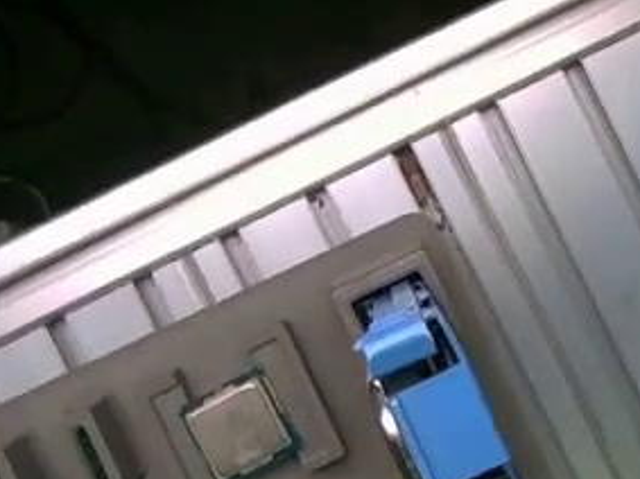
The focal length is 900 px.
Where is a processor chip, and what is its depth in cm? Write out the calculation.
Position in the image: (236, 425)
Opposite edges: (219, 391), (258, 468)
Size in the image = sqrt((258 - 219)^2 + (468 - 391)^2) = 86 px
Actual size ≈ 3.4 cm
Distance = focal length * actual size / size in the image = 900 * 3.4 / 86 = 35.6 cm
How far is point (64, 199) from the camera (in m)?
1.18
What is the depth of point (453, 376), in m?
0.21
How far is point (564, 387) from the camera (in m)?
0.38
